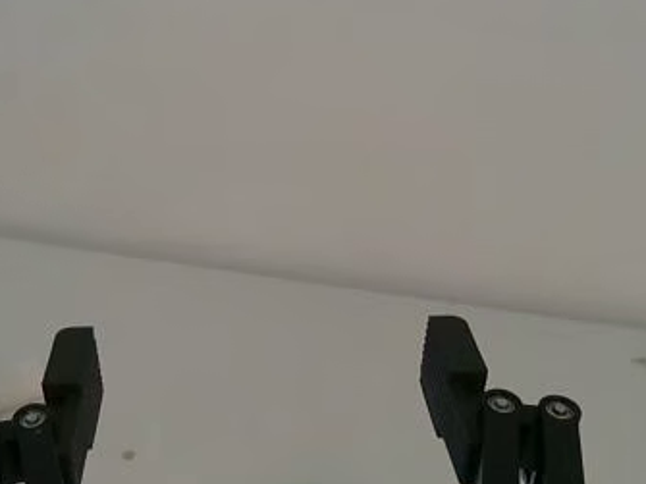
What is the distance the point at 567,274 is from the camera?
1.424ft

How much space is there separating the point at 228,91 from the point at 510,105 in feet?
0.471

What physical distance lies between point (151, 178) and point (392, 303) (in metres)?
0.161

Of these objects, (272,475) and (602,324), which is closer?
(272,475)

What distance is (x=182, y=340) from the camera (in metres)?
0.402

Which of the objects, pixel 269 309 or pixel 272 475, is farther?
pixel 269 309

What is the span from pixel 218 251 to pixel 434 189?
0.137m

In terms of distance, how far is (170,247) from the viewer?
47.0 centimetres

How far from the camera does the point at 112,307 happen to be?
419mm

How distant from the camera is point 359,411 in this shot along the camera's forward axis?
375mm

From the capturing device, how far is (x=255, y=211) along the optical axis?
446 mm

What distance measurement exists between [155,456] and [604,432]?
215 millimetres

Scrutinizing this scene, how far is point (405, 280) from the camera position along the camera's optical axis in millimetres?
455

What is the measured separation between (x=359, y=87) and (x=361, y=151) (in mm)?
36

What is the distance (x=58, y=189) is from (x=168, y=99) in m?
0.101

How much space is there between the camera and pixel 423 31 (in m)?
0.372

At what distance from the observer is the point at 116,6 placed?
0.388 metres

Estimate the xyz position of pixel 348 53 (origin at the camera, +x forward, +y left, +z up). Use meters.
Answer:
(0.383, -0.012, 0.094)

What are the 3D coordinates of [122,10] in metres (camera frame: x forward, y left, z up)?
(0.388, 0.105, 0.121)

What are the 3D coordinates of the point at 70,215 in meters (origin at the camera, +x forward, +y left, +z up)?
(0.467, 0.160, 0.017)
